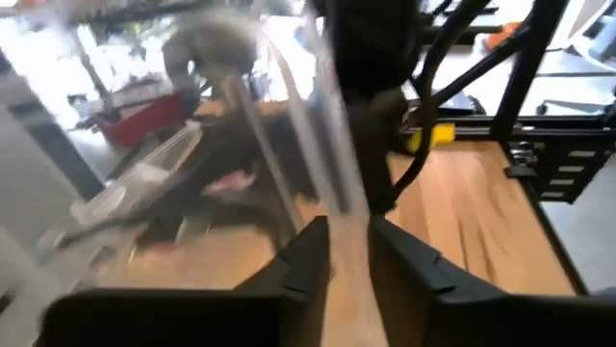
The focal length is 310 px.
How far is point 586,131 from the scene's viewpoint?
2.104 feet

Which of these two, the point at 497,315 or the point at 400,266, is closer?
the point at 497,315

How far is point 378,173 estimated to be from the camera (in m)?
0.166

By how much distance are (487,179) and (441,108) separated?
0.709 feet

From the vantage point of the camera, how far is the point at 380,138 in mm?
161

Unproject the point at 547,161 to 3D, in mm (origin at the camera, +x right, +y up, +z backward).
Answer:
(529, 34, -689)

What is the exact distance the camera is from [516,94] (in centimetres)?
59.7

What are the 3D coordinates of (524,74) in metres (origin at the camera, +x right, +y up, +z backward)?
(0.393, 0.188, -0.567)

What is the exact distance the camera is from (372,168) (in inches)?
6.46

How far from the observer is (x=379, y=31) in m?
0.203

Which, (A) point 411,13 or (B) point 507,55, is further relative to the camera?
(B) point 507,55

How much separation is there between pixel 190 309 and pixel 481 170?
0.682 meters

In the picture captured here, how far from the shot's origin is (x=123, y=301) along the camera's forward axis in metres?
0.036

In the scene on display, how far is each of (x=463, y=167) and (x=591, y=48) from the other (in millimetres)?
2803

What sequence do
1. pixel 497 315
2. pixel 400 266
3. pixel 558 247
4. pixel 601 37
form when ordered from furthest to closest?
pixel 601 37 > pixel 558 247 > pixel 400 266 > pixel 497 315

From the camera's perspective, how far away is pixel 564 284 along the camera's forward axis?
44.0 cm

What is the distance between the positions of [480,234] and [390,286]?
51.1 centimetres

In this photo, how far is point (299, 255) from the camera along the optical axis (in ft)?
0.242

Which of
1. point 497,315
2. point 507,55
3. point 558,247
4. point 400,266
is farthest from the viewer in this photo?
point 507,55

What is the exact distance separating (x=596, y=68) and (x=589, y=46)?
0.789 feet

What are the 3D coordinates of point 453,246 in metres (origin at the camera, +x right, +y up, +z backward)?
(0.231, -0.112, -0.500)

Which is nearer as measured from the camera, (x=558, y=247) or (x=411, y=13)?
(x=411, y=13)

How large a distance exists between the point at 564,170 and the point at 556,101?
182.4 cm
